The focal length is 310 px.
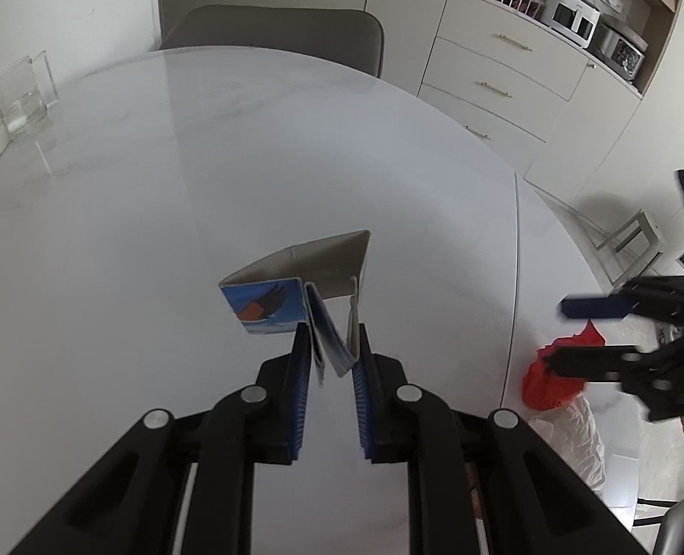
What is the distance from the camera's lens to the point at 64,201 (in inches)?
8.28

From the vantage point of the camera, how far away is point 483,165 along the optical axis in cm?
33.1

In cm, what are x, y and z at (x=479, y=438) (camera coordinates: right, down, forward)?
(3.6, 4.2, 6.8)

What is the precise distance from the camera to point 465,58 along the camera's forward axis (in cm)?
123.6

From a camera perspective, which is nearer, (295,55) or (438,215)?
(438,215)

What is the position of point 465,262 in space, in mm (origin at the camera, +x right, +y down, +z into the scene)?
(101, -11, 243)

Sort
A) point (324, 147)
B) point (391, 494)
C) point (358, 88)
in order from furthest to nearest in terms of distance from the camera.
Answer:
point (358, 88) → point (324, 147) → point (391, 494)

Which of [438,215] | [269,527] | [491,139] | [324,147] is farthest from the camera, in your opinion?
[491,139]

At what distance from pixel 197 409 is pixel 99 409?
0.226 ft

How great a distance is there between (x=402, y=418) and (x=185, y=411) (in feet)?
0.447

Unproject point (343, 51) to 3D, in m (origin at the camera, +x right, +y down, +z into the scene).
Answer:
(0.007, -0.383, 0.432)

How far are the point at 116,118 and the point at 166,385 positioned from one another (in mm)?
351

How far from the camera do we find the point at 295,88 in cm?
36.2

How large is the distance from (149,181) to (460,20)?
5.379ft

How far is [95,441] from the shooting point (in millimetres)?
126

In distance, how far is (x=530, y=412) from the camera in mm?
180

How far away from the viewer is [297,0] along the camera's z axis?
123.4cm

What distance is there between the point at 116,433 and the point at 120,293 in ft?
0.319

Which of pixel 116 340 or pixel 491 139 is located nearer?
pixel 116 340

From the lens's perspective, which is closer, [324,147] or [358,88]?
[324,147]

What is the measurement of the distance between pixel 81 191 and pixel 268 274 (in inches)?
10.62

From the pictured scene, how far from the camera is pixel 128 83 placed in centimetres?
34.5

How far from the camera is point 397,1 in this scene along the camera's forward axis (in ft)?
3.628
